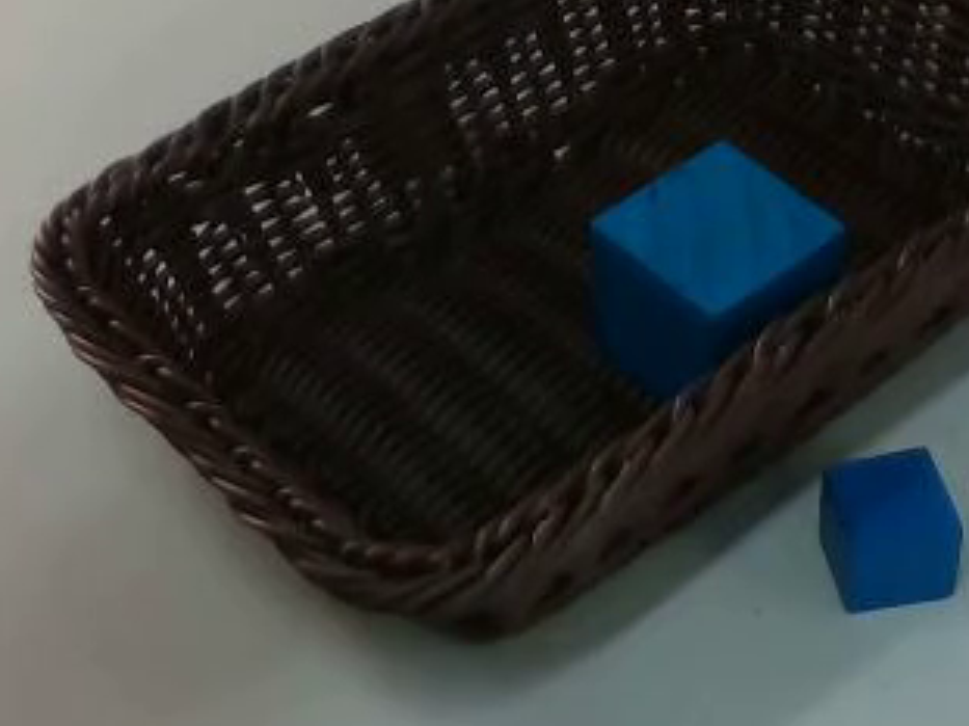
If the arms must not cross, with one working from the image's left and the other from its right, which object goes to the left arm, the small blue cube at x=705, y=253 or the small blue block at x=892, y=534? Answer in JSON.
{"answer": "the small blue cube"}
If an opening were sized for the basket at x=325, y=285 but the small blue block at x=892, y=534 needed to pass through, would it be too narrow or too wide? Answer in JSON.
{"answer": "too wide"}
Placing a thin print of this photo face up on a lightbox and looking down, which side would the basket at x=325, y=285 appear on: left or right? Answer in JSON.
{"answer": "left"}
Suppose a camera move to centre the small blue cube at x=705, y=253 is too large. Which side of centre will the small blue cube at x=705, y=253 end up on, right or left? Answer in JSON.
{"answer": "left"}
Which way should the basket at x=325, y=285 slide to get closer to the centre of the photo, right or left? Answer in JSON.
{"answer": "right"}
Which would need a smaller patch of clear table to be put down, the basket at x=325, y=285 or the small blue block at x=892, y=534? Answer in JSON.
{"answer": "the small blue block"}
